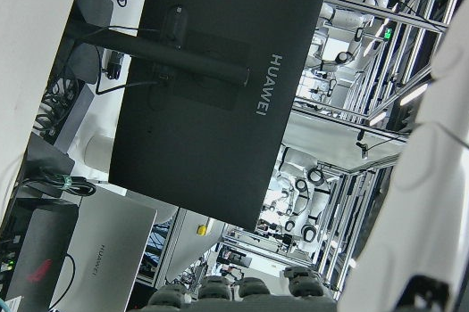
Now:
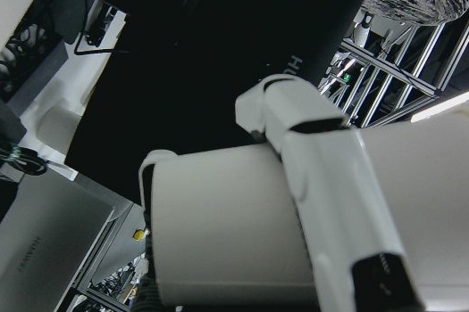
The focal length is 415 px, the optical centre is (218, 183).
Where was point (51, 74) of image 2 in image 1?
[83, 112]
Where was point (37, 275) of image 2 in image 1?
[107, 276]
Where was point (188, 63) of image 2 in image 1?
[187, 79]
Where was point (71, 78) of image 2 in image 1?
[102, 109]
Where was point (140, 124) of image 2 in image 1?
[160, 138]
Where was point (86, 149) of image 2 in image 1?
[122, 167]
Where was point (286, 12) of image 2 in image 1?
[259, 17]
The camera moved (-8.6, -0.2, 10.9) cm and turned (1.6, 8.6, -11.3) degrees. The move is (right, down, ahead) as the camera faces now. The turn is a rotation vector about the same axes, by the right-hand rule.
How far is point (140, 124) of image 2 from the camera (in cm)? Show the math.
Match in image 1: (160, 138)
Lens distortion: small
With the camera's turn undone = (160, 138) rotated by (-1.6, -8.6, 11.3) degrees = (105, 131)
Shift in x = 105 - 140 = -35 px
Pixels from centre = 105 - 218 = -113 px
Depth = (focal length * move right - pixels from centre * move ahead) / shift = (415 * (-8.6) - (-113) * 10.9) / (-35) = (-3569 - (-1231.7)) / (-35) = -2337.3 / (-35) = 66.8 cm
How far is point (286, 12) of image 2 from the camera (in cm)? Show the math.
Match in image 1: (259, 17)
Lens distortion: small
With the camera's turn undone = (259, 17) rotated by (-1.6, -8.6, 11.3) degrees = (227, 37)
Shift in x = 227 - 286 = -59 px
Pixels from centre = 227 - 218 = 9 px
Depth = (focal length * move right - pixels from centre * move ahead) / shift = (415 * (-8.6) - 9 * 10.9) / (-59) = (-3569 - 98.1) / (-59) = -3667.1 / (-59) = 62.2 cm
